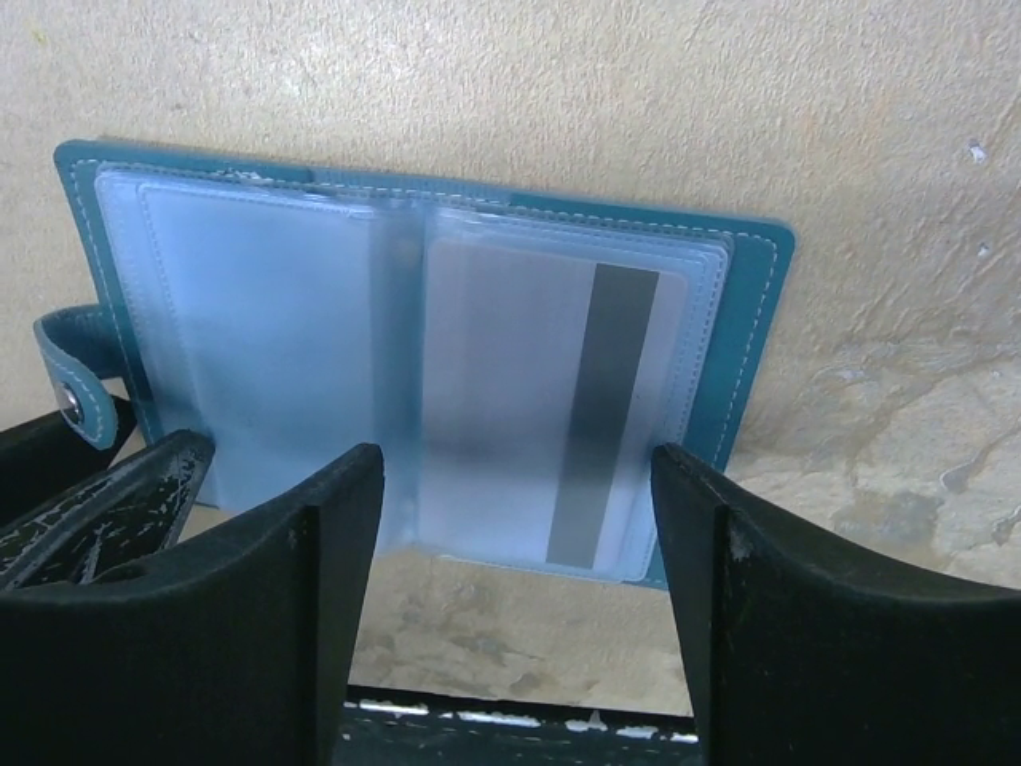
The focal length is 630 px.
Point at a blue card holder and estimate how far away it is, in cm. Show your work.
Position in the image: (516, 339)
Edge pixels: (40, 320), (743, 407)
Size in the image = sqrt((743 - 40)**2 + (407 - 320)**2) = 708 px
Actual size ~ 16.4 cm
Distance = focal length * actual size / size in the image = 630 * 16.4 / 708 = 14.6 cm
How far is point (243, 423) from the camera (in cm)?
16.1
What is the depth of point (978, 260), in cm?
12.4
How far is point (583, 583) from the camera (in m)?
0.184
